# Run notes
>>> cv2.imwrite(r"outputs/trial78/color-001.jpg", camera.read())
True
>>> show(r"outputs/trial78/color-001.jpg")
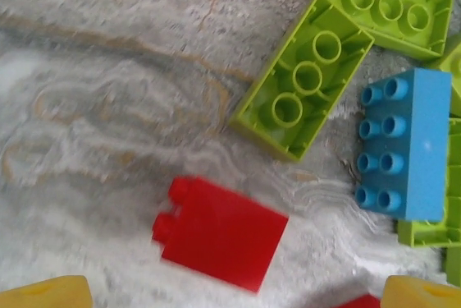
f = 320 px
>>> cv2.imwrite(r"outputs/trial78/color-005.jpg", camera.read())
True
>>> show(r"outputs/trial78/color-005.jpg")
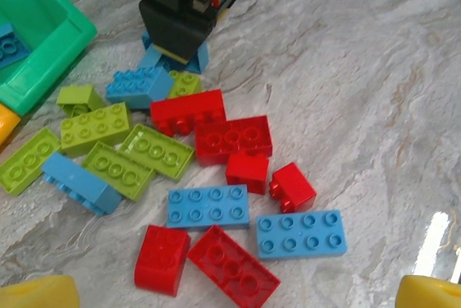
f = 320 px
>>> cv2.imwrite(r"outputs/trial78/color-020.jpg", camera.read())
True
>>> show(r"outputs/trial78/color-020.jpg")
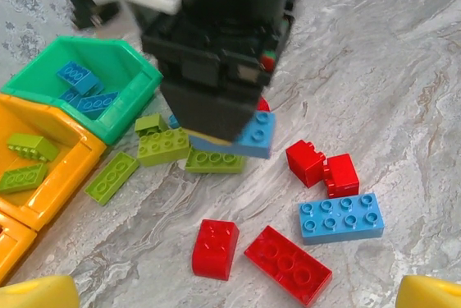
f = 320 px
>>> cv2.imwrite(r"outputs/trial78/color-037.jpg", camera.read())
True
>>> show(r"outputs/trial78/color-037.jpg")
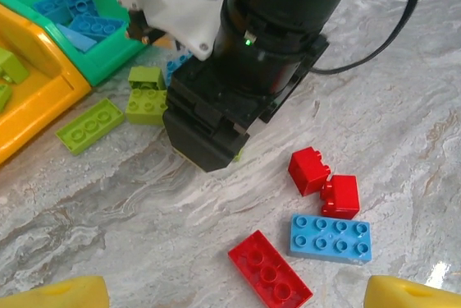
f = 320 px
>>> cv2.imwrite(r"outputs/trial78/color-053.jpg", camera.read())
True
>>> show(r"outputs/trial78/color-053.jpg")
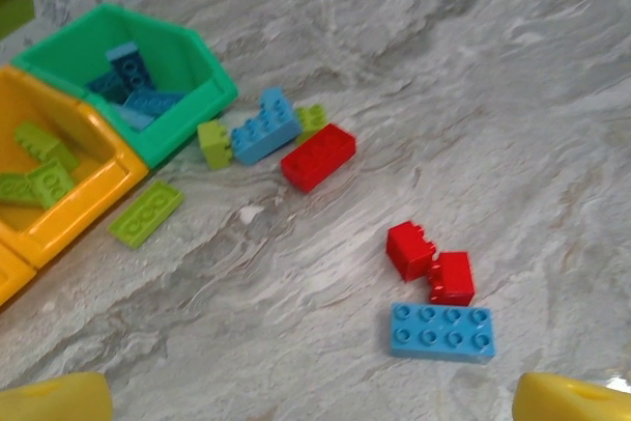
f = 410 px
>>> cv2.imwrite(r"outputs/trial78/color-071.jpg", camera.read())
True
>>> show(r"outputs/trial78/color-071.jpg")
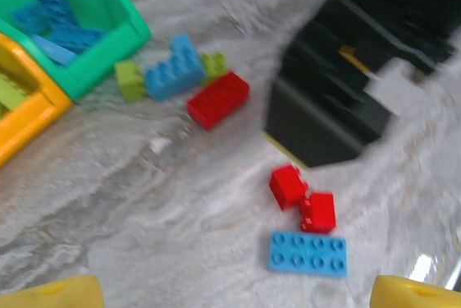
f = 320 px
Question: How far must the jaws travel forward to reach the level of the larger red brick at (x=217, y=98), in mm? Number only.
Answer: 267

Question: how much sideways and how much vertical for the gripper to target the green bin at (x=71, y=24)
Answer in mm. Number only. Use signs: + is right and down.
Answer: (-199, -68)

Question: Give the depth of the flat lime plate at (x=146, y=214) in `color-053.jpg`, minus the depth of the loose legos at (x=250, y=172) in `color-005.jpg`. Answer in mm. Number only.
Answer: 108

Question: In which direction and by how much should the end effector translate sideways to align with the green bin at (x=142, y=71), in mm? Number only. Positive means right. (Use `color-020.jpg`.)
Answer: -121

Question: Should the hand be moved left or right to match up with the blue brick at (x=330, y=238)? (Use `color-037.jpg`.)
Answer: right

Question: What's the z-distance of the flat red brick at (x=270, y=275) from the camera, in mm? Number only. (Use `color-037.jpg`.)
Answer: 248

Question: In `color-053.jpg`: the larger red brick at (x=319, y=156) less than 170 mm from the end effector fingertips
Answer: Nope.

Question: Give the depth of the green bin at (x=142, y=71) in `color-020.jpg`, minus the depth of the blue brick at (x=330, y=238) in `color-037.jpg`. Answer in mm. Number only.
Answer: 159

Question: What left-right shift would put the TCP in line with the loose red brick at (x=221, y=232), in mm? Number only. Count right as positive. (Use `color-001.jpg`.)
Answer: -5

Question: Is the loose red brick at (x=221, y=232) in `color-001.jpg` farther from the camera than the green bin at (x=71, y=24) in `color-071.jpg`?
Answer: Nope.

